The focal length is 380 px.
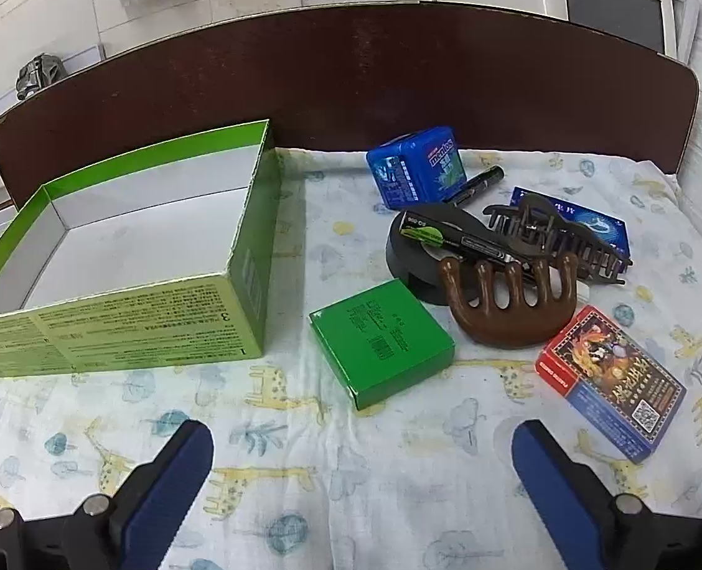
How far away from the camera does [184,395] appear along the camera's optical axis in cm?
20.2

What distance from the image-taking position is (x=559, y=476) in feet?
0.24

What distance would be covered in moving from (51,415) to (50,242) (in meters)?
0.24

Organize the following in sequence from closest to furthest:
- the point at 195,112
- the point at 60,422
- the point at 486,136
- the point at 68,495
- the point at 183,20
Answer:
1. the point at 68,495
2. the point at 60,422
3. the point at 195,112
4. the point at 486,136
5. the point at 183,20

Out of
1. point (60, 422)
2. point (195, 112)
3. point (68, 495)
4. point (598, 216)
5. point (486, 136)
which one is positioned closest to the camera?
point (68, 495)

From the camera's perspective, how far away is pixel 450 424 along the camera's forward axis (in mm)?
180

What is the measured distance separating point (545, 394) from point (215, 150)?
1.099 feet

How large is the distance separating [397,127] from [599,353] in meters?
0.26

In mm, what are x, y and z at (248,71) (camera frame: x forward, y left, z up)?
(292, 91, 191)

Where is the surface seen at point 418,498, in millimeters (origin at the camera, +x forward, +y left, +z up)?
(153, -30, -97)

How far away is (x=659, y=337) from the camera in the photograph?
203 mm

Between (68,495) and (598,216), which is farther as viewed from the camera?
(598,216)

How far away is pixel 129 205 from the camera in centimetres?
35.4

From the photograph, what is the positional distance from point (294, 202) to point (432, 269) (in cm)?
15.9

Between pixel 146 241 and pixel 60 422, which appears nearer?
pixel 60 422

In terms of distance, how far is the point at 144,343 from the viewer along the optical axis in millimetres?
201

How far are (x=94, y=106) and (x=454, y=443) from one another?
42.2 cm

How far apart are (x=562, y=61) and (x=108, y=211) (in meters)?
0.49

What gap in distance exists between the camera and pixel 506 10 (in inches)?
10.04

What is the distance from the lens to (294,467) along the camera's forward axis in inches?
6.59

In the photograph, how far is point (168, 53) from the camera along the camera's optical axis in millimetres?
270

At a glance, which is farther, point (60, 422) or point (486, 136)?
point (486, 136)

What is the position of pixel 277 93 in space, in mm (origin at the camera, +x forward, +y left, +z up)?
(309, 67, 173)
